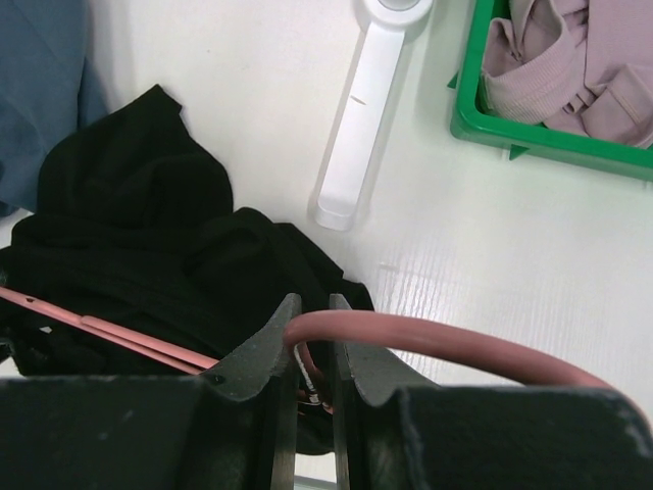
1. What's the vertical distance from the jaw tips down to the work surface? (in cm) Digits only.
16.5
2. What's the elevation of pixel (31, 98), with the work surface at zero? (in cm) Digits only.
4.6
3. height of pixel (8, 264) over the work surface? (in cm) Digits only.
5.6
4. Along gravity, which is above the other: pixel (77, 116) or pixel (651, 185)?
pixel (77, 116)
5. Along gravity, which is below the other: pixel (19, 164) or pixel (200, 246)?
pixel (19, 164)
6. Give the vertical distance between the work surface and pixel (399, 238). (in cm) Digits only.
0.0
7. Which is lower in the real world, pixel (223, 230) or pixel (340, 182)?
pixel (340, 182)
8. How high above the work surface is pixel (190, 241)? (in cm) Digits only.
5.3
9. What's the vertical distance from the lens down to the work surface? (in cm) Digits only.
31.5
